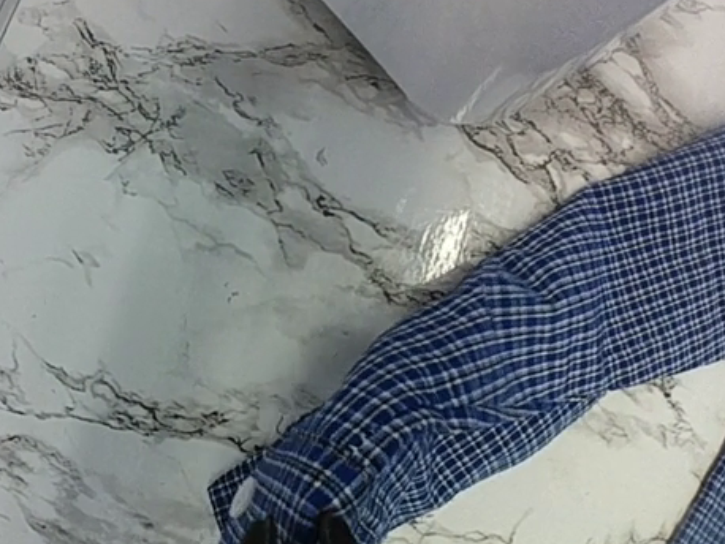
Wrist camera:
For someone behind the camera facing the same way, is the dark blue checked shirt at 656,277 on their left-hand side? No.
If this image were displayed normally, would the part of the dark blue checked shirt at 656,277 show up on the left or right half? Right.
